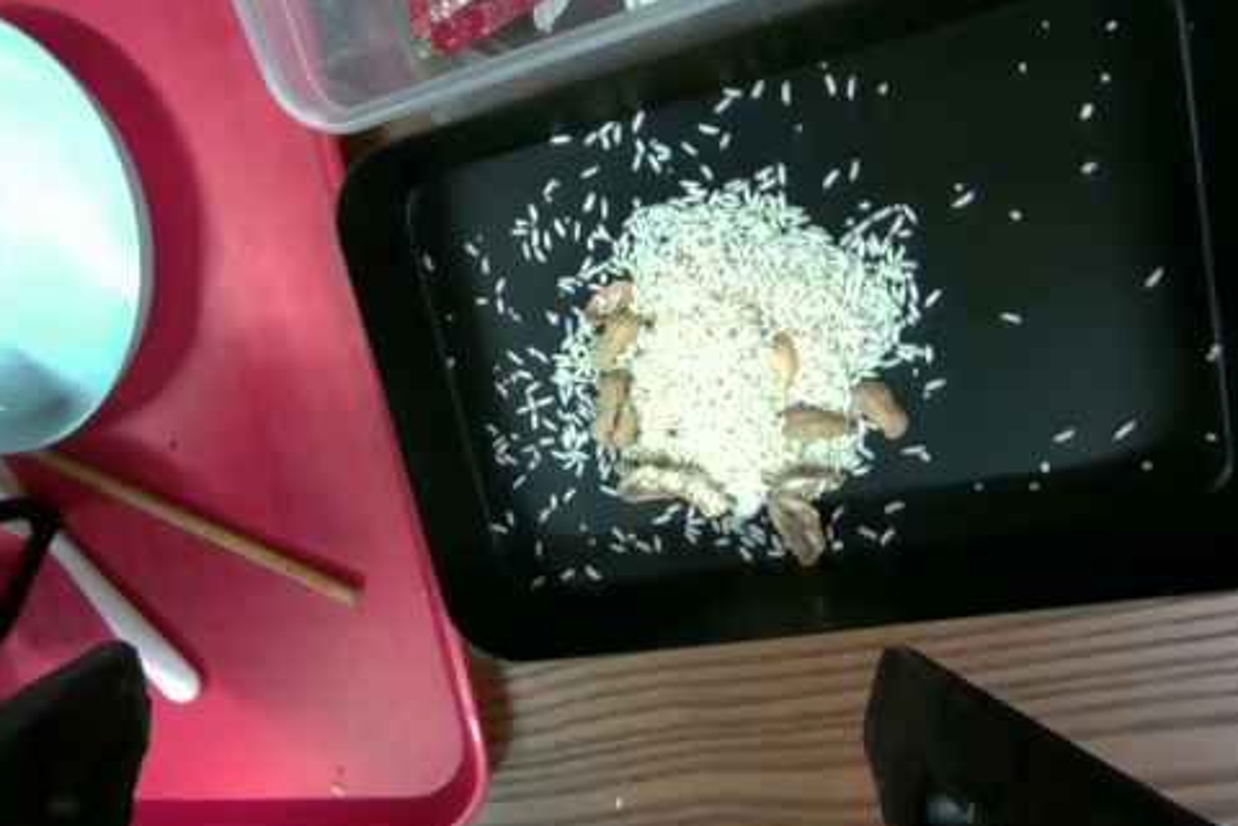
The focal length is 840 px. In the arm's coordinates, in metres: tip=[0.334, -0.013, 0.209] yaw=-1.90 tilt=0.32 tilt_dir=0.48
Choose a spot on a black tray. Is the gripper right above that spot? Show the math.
Black tray: at (1159, 1)
Spot straight below the gripper: (647, 354)
Error right in the image ≈ 0.143 m
Error up in the image ≈ 0.111 m
Image right, in the arm's axes = (cos(yaw), sin(yaw)) = (cos(-1.90), sin(-1.90)) = (-0.323, -0.946)
Image up, in the arm's axes = (-sin(yaw), cos(yaw)) = (0.946, -0.323)
Move = error right × image right + error up × image up = 0.143 × (-0.323, -0.946) + 0.111 × (0.946, -0.323) = (0.059, -0.171) m
Goal = tip + move = (0.334, -0.013) + (0.059, -0.171) = (0.393, -0.184) m
Length of the move = √(0.059² + (-0.171)²) = 0.181 m
Lined up (within 0.02 m)? 0.181 ≥ 0.02, so no
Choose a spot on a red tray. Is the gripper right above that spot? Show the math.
Red tray: at (321, 749)
Spot straight below the gripper: (647, 354)
Error right in the image ≈ -0.140 m
Error up in the image ≈ -0.193 m
Image right, in the arm's axes = (cos(yaw), sin(yaw)) = (cos(-1.90), sin(-1.90)) = (-0.323, -0.946)
Image up, in the arm's axes = (-sin(yaw), cos(yaw)) = (0.946, -0.323)
Move = error right × image right + error up × image up = -0.140 × (-0.323, -0.946) + (-0.193) × (0.946, -0.323) = (-0.137, 0.195) m
Goal = tip + move = (0.334, -0.013) + (-0.137, 0.195) = (0.197, 0.182) m
Length of the move = √((-0.137)² + 0.195²) = 0.238 m
Lined up (within 0.02 m)? 0.238 ≥ 0.02, so no
